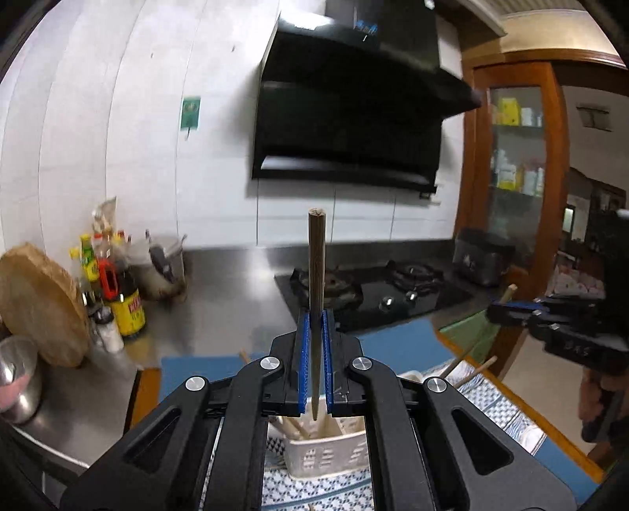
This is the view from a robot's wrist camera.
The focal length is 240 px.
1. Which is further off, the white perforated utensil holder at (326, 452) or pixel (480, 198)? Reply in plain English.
Probably pixel (480, 198).
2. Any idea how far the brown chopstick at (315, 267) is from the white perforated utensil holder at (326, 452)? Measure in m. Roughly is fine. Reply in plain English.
It's about 0.25 metres.
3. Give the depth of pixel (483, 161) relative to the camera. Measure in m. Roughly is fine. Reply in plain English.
It's roughly 1.10 metres from the lens.
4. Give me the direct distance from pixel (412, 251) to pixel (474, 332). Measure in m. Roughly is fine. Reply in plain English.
Around 0.55 metres.
